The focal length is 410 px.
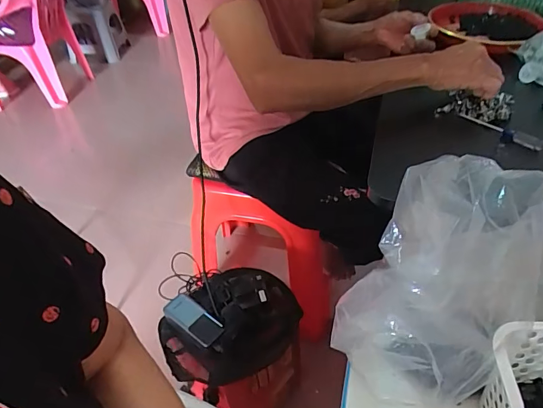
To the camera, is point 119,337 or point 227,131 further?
point 227,131

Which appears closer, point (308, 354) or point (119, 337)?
point (119, 337)

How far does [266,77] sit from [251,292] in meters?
0.426

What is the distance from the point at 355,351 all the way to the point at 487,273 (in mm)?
133

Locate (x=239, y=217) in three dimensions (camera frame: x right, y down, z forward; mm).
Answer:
(-76, 31, 976)

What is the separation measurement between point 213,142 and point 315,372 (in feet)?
2.101

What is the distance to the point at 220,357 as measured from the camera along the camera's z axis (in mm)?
748

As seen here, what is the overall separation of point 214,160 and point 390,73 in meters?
0.414

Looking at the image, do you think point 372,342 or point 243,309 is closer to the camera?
point 372,342

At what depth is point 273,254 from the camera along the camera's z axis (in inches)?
54.97

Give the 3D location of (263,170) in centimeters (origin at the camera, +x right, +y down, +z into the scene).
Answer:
(-1.6, -6.8, 85.6)

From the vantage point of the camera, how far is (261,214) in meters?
0.933

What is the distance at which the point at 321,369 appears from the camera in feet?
3.489

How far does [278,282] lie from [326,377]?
1.153 feet

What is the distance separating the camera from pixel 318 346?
1087 millimetres

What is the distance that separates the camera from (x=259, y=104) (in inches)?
24.89

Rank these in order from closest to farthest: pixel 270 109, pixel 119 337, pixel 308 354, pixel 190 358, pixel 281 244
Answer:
pixel 119 337 < pixel 270 109 < pixel 190 358 < pixel 308 354 < pixel 281 244

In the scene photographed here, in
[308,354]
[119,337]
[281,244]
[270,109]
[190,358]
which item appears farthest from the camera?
[281,244]

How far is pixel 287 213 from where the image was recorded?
887 mm

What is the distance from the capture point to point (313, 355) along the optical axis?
1.075 m

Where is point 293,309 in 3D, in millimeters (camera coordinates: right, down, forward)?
(45, 213, 836)

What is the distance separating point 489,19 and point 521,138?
1.796 ft

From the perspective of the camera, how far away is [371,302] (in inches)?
13.28
